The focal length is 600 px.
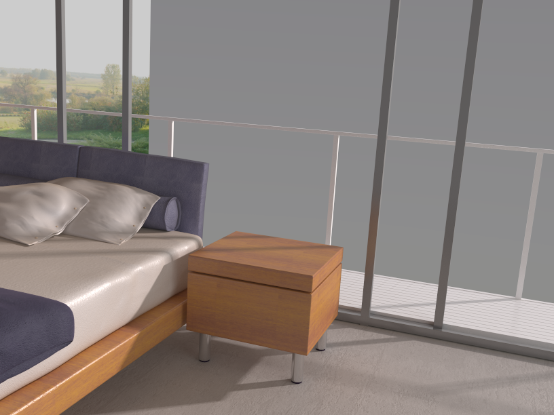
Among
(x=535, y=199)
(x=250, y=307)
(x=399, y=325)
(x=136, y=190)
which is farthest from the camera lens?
(x=535, y=199)

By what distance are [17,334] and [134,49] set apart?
22.5 metres

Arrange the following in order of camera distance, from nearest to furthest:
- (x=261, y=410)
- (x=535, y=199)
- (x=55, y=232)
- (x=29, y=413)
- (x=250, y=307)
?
(x=29, y=413) < (x=261, y=410) < (x=250, y=307) < (x=55, y=232) < (x=535, y=199)

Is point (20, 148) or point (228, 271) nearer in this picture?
point (228, 271)

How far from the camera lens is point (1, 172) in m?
3.80

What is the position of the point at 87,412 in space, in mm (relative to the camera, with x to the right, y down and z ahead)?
(-793, 861, 2514)

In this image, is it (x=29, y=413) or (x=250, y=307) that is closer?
(x=29, y=413)

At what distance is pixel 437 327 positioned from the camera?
3499 millimetres

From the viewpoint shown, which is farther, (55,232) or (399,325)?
(399,325)

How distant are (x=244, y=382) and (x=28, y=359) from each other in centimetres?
113

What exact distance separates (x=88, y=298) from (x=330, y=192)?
7.68ft

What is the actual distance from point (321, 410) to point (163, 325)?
2.69 feet

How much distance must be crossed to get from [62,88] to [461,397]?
3.13 metres

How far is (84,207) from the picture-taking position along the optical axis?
3.18 m

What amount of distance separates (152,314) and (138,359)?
36cm

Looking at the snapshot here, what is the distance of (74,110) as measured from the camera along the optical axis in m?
4.99

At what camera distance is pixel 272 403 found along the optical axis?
267cm

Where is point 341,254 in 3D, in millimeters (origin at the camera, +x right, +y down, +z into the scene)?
(337, 249, 3165)

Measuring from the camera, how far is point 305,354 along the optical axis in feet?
9.06

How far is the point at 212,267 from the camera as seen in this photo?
2.85 m

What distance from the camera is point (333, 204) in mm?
4360

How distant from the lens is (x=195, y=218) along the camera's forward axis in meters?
3.36

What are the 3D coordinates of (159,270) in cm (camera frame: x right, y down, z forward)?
(-55, 30, 282)
